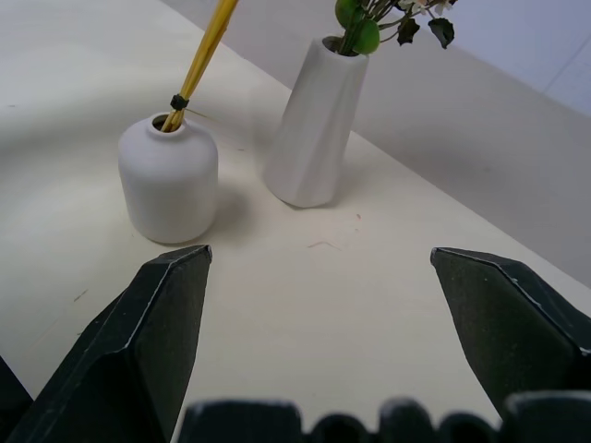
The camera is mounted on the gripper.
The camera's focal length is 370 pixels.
is the spot at pixel (91, 269) closer than 10 centimeters to the camera
Return a boolean. False
Which is nearer to us in this shot, the spot at pixel (230, 255) or the spot at pixel (385, 222)? The spot at pixel (230, 255)
Please determine how far apart the spot at pixel (385, 222) and the spot at pixel (330, 138) are. In centimetres, please. 12.1 centimeters
